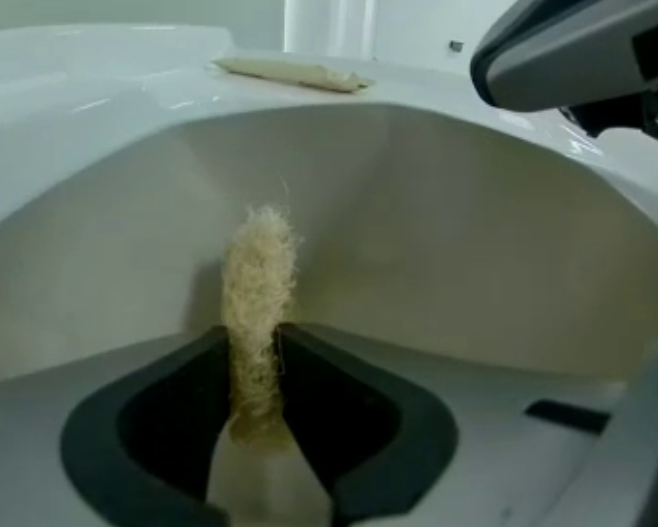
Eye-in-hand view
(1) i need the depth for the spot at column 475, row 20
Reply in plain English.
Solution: The spot at column 475, row 20 has a depth from the camera of 293.6 centimetres.
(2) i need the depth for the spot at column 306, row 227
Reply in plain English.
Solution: The spot at column 306, row 227 has a depth from the camera of 16.4 centimetres.
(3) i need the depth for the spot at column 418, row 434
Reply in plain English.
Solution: The spot at column 418, row 434 has a depth from the camera of 5.4 centimetres.
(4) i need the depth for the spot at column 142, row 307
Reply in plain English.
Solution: The spot at column 142, row 307 has a depth from the camera of 11.8 centimetres.
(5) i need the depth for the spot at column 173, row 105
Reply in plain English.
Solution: The spot at column 173, row 105 has a depth from the camera of 13.9 centimetres.
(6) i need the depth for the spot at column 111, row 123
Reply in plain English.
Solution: The spot at column 111, row 123 has a depth from the camera of 9.6 centimetres.
